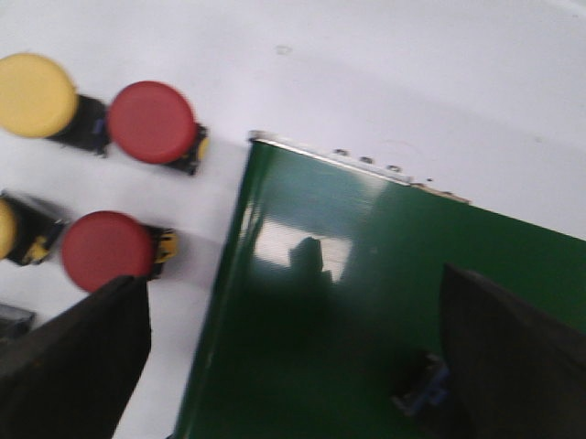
Q1. In the camera's view, should the gripper head right or left to get from the yellow button near column 37, row 91 to the red button near column 151, row 119?
A1. right

Q2. Asked to hand over the right-hand one of the two as seen in the picture, which would you give, the yellow button near column 37, row 91 or the red button near column 151, row 119?
A2. the red button

